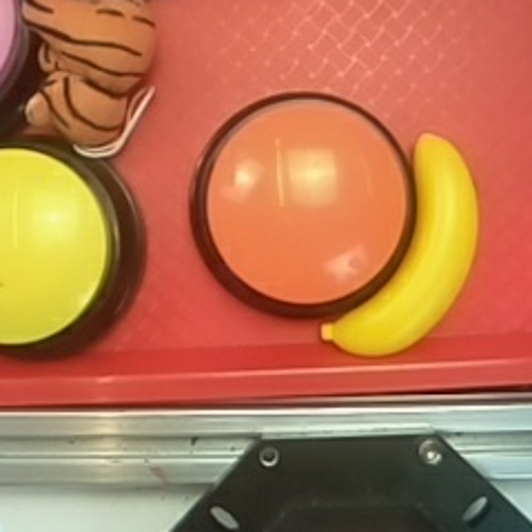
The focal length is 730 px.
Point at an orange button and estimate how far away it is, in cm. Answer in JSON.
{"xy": [302, 200], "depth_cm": 25.8}
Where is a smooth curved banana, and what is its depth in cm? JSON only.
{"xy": [422, 256], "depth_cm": 27.0}
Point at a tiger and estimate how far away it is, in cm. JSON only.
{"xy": [87, 63], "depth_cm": 25.7}
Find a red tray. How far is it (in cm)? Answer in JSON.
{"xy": [499, 49], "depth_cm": 29.4}
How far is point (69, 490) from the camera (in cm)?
28.1
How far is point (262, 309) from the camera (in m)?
0.28
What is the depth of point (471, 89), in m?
0.29
